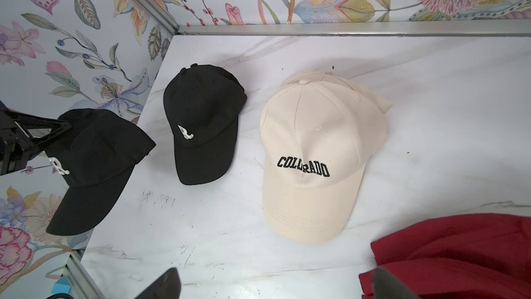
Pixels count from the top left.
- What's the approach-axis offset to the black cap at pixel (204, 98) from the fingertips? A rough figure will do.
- ~13 in.
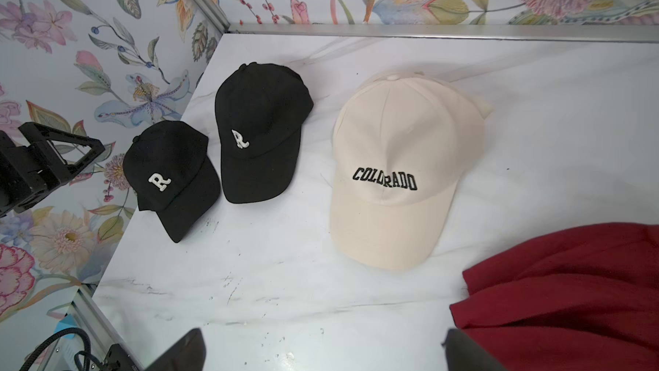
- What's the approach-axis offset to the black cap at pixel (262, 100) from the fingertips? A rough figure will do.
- ~14 in.
